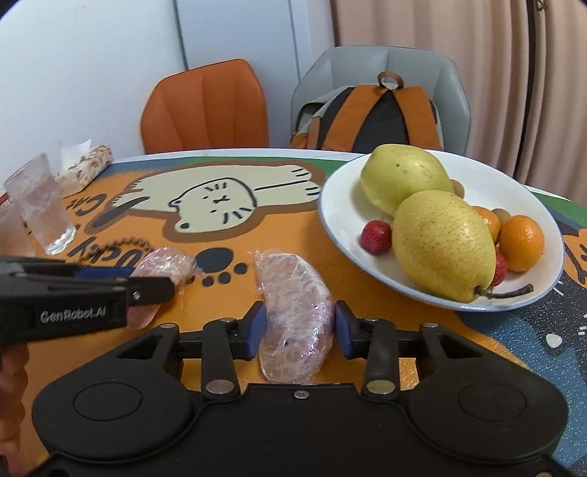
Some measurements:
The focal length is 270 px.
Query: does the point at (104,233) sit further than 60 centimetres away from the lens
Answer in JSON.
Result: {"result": false}
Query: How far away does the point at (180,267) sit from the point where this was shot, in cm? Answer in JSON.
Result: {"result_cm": 18.8}
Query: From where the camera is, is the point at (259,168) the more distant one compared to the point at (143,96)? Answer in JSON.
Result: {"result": false}
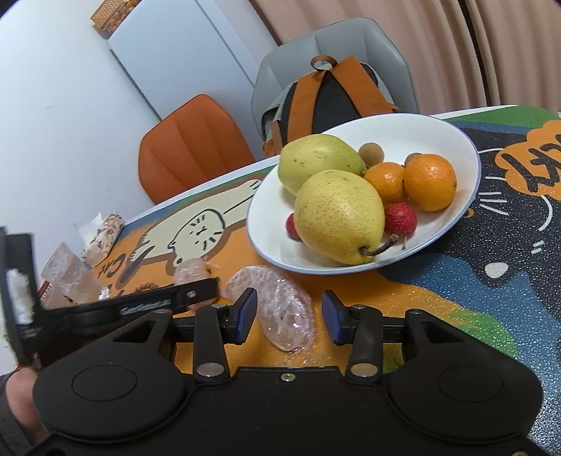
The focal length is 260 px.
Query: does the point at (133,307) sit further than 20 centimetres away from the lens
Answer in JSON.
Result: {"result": false}
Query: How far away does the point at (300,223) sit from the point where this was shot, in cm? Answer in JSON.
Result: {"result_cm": 16.9}
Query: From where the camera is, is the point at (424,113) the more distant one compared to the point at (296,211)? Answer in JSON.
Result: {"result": true}
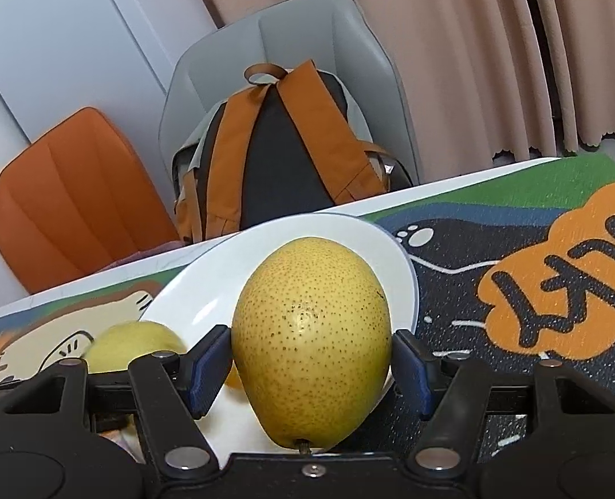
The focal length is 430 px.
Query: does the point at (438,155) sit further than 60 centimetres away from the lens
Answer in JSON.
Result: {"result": true}
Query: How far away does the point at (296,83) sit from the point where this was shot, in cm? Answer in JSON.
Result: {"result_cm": 60.6}
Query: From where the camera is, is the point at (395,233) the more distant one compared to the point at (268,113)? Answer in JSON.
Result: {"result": false}
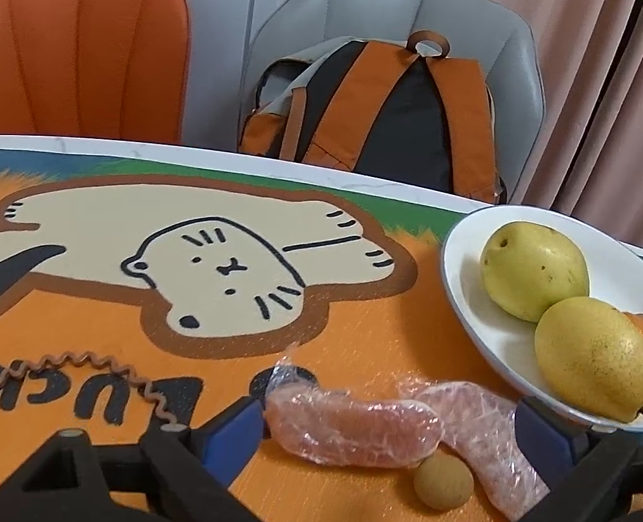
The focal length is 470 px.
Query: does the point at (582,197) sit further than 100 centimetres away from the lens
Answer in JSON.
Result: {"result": true}
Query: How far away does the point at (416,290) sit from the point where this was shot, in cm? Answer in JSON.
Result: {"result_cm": 31.3}
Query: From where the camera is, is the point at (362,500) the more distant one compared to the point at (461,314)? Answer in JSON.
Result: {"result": false}
